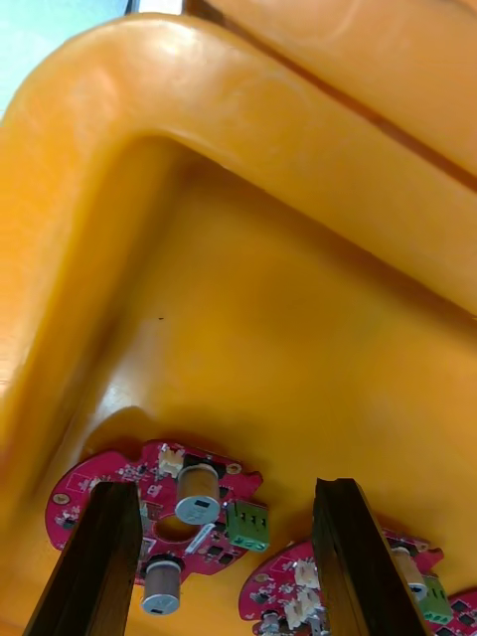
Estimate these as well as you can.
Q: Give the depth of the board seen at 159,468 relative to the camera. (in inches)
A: 5.5 in
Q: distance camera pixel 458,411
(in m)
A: 0.146 m
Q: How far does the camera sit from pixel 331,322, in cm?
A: 13.5 cm
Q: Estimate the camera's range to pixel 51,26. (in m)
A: 0.104 m
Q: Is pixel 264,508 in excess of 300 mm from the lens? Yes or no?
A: No
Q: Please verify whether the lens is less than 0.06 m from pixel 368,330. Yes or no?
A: No
